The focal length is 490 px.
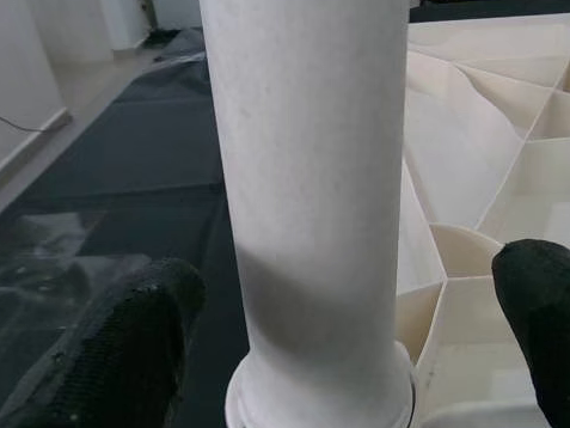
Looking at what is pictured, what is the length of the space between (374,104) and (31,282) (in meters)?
0.25

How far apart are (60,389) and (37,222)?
0.30 metres

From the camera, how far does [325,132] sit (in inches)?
3.35

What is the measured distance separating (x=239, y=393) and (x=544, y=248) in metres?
0.09

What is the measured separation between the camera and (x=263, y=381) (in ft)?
0.39

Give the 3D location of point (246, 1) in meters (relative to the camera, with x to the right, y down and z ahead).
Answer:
(-0.006, -0.034, 0.079)

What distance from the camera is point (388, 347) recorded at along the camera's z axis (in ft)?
0.38

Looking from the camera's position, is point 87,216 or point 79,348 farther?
point 87,216

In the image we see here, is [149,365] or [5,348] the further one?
[5,348]

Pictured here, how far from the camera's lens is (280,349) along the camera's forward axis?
10.7 centimetres

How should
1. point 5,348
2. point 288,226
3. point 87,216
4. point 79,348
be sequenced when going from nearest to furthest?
1. point 79,348
2. point 288,226
3. point 5,348
4. point 87,216

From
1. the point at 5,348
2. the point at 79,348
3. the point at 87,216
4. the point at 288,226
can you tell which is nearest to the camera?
the point at 79,348

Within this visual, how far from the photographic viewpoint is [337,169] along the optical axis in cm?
8.8

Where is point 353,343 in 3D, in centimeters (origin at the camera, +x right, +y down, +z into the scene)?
(1.5, 2.8, 10.4)

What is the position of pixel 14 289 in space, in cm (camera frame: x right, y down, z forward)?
(-14.5, 4.1, 27.0)

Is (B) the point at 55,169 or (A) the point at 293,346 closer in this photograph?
(A) the point at 293,346

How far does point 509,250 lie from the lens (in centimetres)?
9.5

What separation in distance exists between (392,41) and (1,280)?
0.27 meters

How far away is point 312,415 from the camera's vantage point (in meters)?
0.12

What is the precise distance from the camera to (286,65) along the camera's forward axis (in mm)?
81

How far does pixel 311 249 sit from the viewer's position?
92mm
